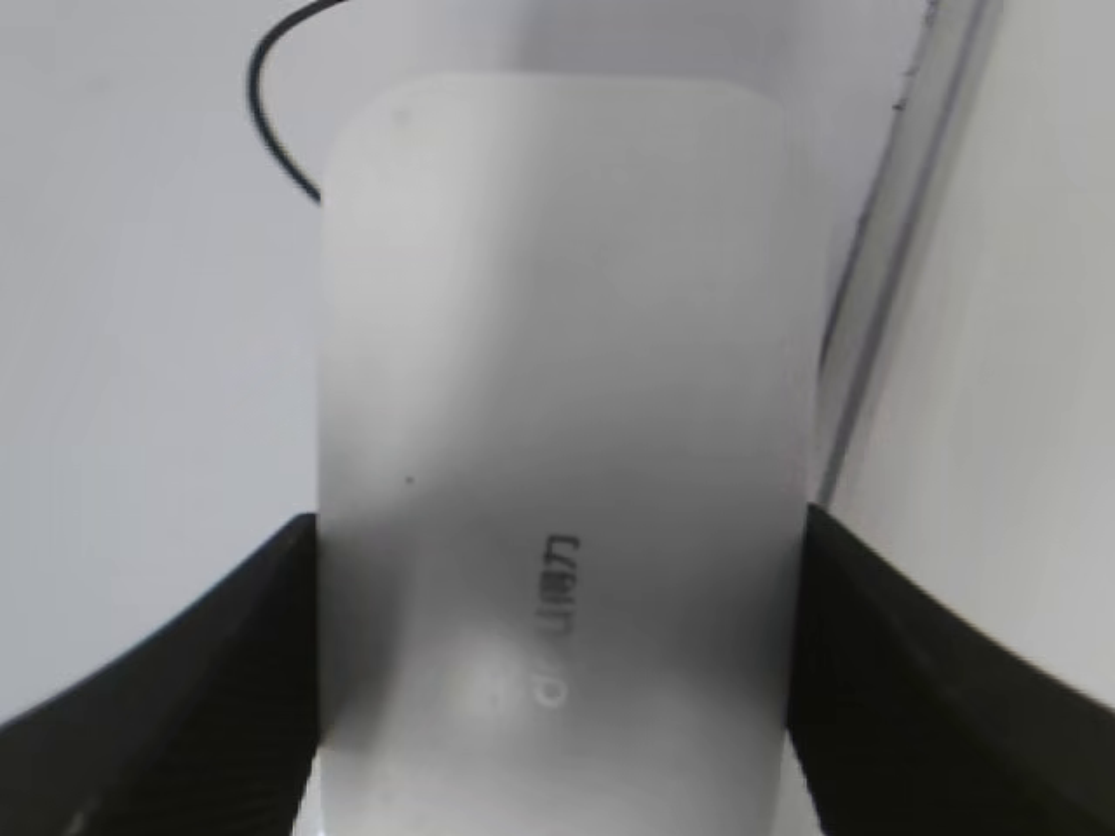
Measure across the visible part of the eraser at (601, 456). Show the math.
Physical size ≈ 6.0 cm
Opposite edges: (320, 452), (803, 459)
Apparent size = sqrt((803 - 320)^2 + (459 - 452)^2) = 483 px
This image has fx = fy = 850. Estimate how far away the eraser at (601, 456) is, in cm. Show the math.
Depth = focal length * physical size / apparent size = 850 * 6.0 / 483 = 10.6 cm
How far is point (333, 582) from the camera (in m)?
0.108
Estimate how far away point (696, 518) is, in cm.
10.5
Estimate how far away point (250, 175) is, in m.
0.230
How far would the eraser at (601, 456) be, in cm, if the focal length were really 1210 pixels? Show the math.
Depth = focal length * physical size / apparent size = 1210 * 6.0 / 483 = 15.0 cm
